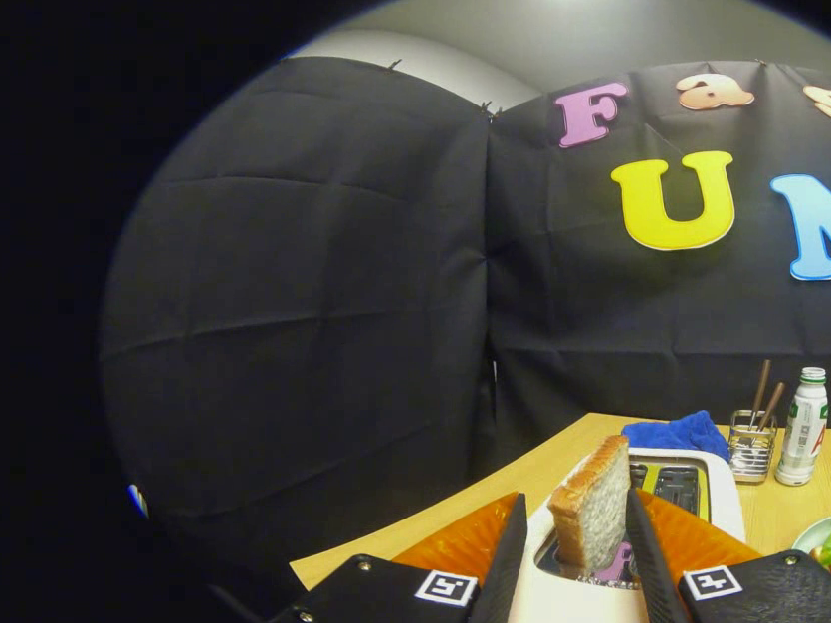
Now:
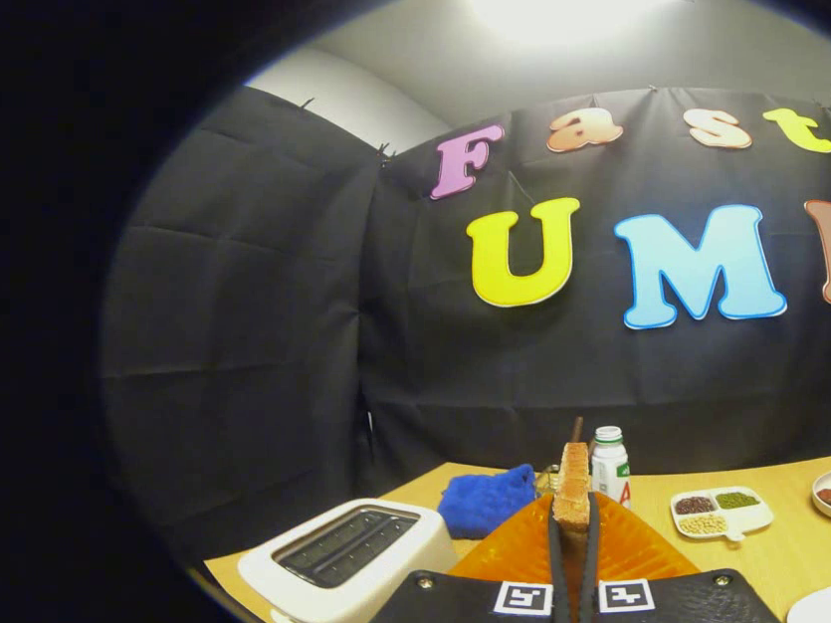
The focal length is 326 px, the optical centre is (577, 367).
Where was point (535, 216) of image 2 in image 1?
[687, 165]
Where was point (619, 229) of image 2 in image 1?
[775, 184]
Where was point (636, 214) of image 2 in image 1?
[787, 173]
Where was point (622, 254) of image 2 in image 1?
[781, 208]
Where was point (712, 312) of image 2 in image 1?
out of view
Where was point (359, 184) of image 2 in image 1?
[471, 136]
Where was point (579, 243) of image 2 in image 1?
[736, 194]
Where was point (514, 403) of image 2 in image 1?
[676, 351]
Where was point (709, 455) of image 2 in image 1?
out of view
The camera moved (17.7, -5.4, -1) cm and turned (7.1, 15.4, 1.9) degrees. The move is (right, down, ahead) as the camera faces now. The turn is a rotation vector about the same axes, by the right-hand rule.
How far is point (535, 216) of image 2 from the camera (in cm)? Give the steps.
Match in image 1: (687, 165)
Lens distortion: too large to triangulate
Depth ~ 73.9 cm
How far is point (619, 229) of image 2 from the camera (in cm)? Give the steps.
Match in image 1: (775, 184)
Lens distortion: too large to triangulate
Depth ~ 67.7 cm
